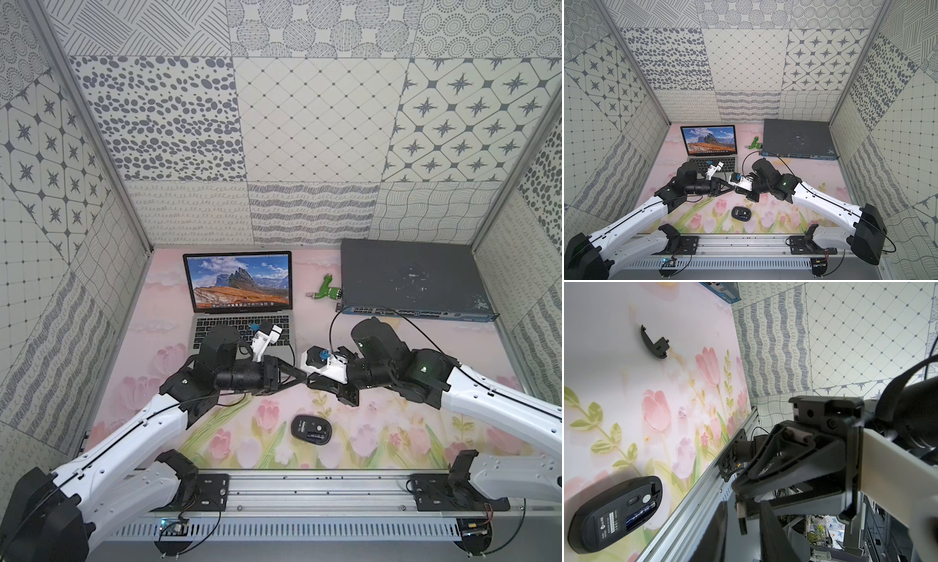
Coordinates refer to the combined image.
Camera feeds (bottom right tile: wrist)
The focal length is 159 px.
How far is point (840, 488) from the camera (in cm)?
12.1
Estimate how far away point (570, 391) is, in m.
0.175
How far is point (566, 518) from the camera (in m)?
0.167
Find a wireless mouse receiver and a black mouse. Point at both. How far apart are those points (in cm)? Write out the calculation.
Wireless mouse receiver: at (742, 515), depth ≈ 10.3 cm
Black mouse: at (618, 515), depth ≈ 18.5 cm
Difference across the image ≈ 15.2 cm
Depth difference = 18.5 − 10.3 = 8.2 cm
Straight-line distance = √(difference across the image² + depth difference²) = √(15.2² + 8.2²) = 17.3 cm
